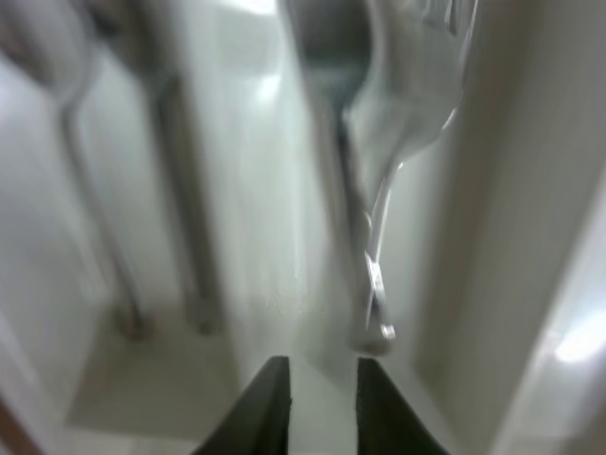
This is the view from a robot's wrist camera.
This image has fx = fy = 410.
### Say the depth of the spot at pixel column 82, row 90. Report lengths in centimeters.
Roughly 15.3cm.

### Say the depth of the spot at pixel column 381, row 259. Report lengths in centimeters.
Roughly 18.0cm.

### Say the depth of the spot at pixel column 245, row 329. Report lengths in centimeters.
Roughly 21.0cm.

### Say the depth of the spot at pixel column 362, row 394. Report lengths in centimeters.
Roughly 7.4cm.

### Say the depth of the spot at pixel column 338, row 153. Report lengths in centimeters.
Roughly 15.7cm.

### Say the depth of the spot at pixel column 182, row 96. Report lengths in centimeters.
Roughly 14.8cm.

